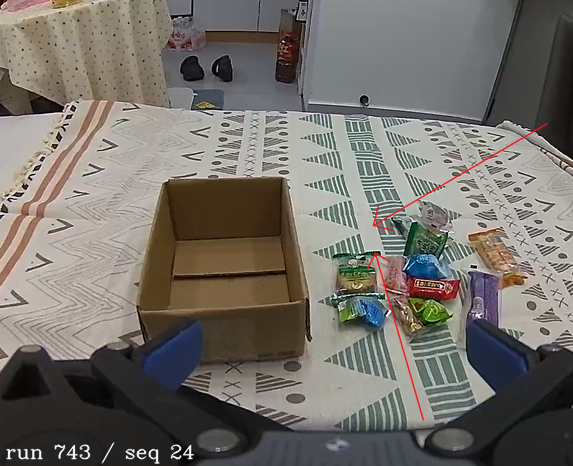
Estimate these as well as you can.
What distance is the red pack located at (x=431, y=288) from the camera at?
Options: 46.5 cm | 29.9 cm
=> 46.5 cm
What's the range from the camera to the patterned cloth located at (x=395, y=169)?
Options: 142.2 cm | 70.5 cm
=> 70.5 cm
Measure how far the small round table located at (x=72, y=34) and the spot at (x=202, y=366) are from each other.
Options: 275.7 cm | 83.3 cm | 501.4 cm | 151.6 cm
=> 83.3 cm
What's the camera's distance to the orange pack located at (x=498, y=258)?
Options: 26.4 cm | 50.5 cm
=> 50.5 cm
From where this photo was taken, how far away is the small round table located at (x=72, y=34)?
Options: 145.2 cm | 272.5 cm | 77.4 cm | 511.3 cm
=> 77.4 cm
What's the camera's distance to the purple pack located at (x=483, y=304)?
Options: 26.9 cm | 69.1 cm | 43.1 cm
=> 43.1 cm
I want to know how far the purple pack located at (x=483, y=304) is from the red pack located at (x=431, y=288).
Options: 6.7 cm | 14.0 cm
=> 6.7 cm
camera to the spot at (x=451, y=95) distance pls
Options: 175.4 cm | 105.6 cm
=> 175.4 cm
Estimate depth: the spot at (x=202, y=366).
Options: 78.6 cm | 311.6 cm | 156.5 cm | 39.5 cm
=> 39.5 cm
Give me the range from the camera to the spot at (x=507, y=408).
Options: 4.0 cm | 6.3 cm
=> 6.3 cm
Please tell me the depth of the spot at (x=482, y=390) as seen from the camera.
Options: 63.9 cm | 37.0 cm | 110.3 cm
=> 37.0 cm
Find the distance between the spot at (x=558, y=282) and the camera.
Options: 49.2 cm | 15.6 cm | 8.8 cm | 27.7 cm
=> 49.2 cm
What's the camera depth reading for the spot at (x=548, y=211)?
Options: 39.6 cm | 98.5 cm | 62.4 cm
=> 62.4 cm
